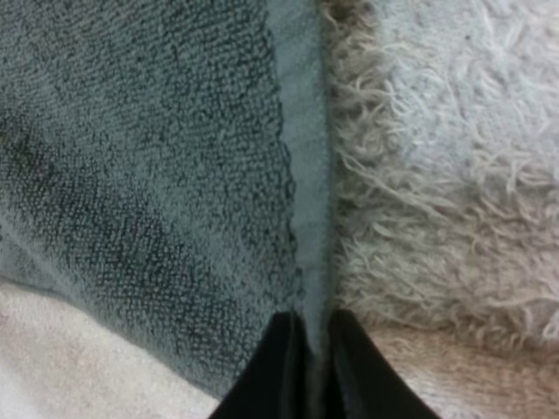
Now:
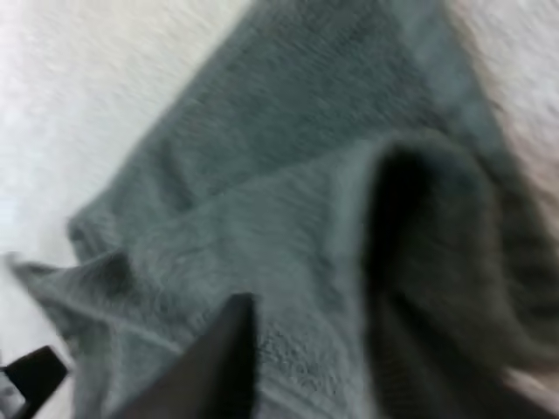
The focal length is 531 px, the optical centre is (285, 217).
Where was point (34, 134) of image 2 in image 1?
out of view
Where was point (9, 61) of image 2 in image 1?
out of view
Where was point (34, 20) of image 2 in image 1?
out of view
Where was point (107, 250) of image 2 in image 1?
out of view
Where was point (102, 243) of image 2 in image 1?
out of view
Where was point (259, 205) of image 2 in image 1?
out of view
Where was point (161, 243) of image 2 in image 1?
out of view
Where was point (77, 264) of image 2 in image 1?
out of view
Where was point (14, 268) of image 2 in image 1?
out of view
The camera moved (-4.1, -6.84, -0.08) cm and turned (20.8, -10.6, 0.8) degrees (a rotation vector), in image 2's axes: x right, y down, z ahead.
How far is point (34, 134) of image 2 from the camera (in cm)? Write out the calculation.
Same point in image 1: out of view, so can't triangulate
Estimated depth ≈ 36.1 cm
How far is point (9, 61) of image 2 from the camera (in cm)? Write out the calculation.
Same point in image 1: out of view, so can't triangulate
Estimated depth ≈ 38.1 cm
